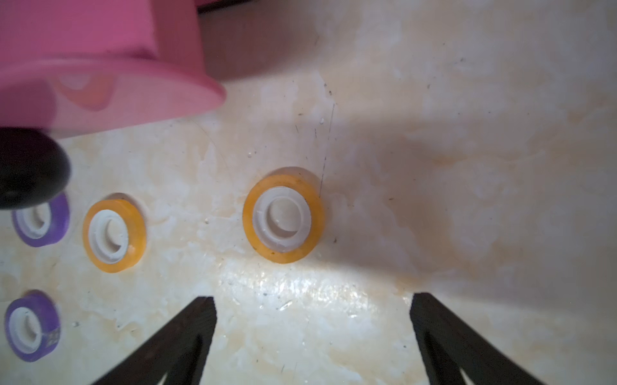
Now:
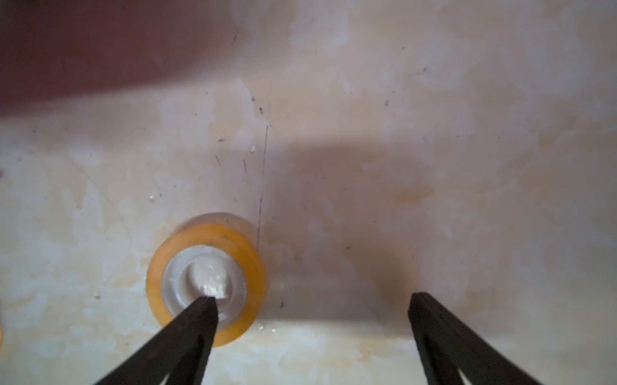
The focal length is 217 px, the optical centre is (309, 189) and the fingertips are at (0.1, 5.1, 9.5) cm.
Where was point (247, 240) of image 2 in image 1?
[313, 187]
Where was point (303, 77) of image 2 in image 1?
[363, 68]
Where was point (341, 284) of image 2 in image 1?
[383, 228]
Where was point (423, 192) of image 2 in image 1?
[457, 157]
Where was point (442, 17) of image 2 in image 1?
[479, 17]
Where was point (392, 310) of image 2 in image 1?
[425, 255]
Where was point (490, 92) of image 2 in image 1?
[520, 76]
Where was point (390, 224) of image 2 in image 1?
[427, 182]
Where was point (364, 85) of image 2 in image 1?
[411, 73]
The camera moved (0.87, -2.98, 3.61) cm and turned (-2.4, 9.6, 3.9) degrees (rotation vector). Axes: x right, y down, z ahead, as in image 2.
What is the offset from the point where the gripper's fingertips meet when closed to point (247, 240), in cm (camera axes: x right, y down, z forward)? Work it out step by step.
Same point in image 1: (313, 187)
Lens distortion: small
Corrected for the turn = (313, 187) rotated by (2.4, -9.6, -3.9) degrees = (276, 179)
Shift in y = 179 - 240 = -61 px
Pixels from centre = 179 - 189 = -10 px
Depth = (focal length * move down - pixels from centre * move ahead) / shift = (217 * (-2.98) - (-10) * 3.61) / (-61) = (-646.66 - (-36.1)) / (-61) = -610.56 / (-61) = 10.0 cm
Right of the camera: about -2.9 cm
Down from the camera: about 2.2 cm
From the fingertips = (right, down, depth) - fingertips = (-2.9, 2.2, 10.0) - (0.1, 5.1, 9.5) = (-3.0, -2.9, 0.5) cm
If I closed now, would that point be between the fingertips? no
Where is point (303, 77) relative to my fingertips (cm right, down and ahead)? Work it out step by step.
Same point in image 1: (363, 68)
Lens distortion: small, but non-square pixels can throw off triangulation
Depth: about 10.0 cm
Right of the camera: about -0.3 cm
Down from the camera: about -4.8 cm
From the fingertips = (right, down, depth) - fingertips = (-0.3, -4.8, 10.0) - (0.1, 5.1, 9.5) = (-0.4, -9.9, 0.5) cm
If I closed now, would that point be between the fingertips? no
